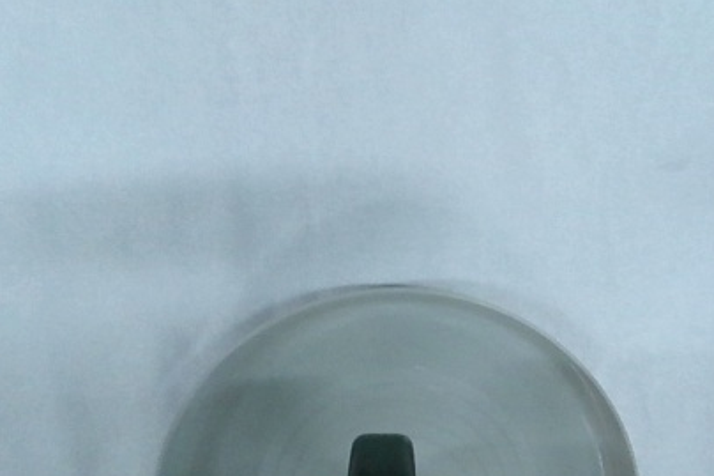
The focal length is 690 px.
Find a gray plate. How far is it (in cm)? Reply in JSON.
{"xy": [511, 423], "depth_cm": 25.8}
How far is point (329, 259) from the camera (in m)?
0.252
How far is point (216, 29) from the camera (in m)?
0.237
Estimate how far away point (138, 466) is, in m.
0.266
